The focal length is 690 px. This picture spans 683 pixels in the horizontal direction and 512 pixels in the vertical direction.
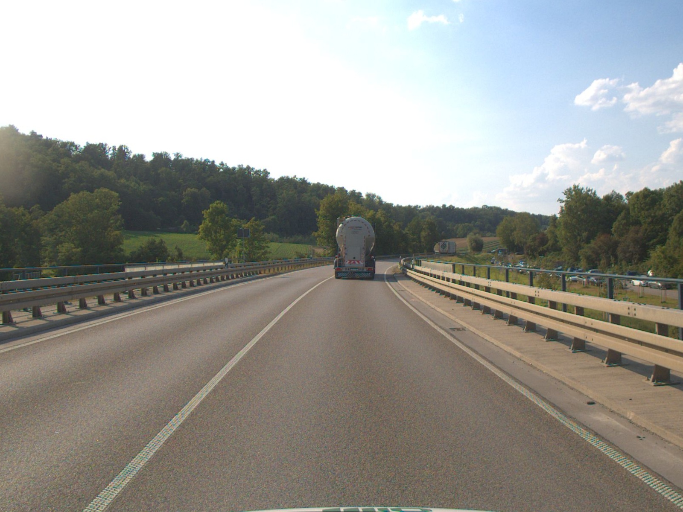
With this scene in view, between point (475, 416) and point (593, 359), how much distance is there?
363cm

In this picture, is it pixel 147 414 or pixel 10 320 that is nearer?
pixel 147 414

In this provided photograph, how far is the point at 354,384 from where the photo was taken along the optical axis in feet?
27.3

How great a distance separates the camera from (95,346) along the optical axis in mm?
11345

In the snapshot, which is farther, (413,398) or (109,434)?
(413,398)

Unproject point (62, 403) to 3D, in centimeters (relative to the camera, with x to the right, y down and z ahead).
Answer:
(-285, 144, 705)

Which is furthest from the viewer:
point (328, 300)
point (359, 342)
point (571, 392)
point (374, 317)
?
point (328, 300)

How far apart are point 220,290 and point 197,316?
11.2m

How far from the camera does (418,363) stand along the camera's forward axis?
32.6ft

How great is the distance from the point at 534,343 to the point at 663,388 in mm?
4002

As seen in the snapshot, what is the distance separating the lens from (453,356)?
35.3 ft

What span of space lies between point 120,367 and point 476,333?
24.2 feet

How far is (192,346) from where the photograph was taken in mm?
11458

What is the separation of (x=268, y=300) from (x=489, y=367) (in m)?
14.4

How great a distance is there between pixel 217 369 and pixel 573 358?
195 inches

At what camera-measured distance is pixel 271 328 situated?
14.6 metres

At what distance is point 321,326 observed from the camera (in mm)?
15119

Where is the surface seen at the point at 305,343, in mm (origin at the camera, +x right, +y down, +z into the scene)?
(-644, 1465, 12168)

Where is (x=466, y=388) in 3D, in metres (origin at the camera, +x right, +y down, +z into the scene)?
(1.49, 1.50, 8.21)

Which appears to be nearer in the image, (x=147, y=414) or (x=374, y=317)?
(x=147, y=414)

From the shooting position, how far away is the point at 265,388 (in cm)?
801

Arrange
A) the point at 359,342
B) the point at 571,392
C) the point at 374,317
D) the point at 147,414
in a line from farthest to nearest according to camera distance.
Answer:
1. the point at 374,317
2. the point at 359,342
3. the point at 571,392
4. the point at 147,414

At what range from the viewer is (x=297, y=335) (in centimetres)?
1328
